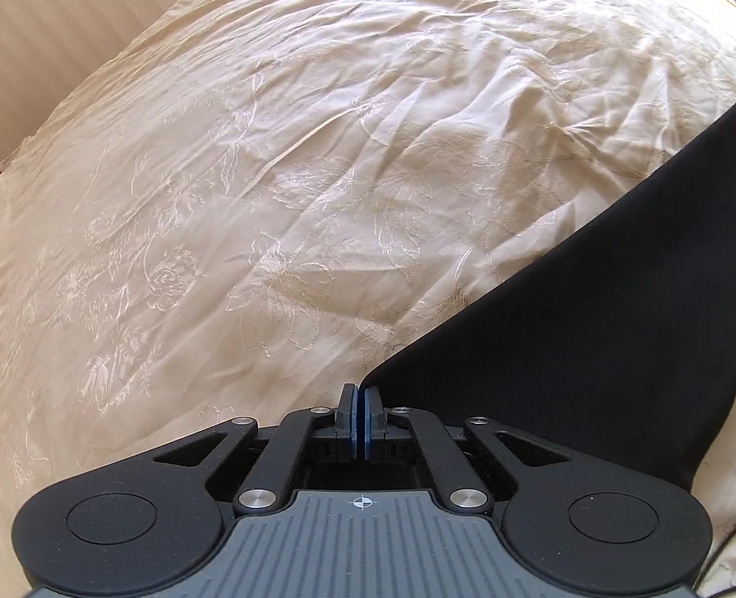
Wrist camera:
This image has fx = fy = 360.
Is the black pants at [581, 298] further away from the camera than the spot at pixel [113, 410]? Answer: no
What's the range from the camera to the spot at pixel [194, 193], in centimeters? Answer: 26.2 cm
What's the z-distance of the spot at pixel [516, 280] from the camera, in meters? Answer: 0.171 m
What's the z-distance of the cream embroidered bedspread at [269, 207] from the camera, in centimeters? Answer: 23.0 cm
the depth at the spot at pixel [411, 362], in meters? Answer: 0.161 m
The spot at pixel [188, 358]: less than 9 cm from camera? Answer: no
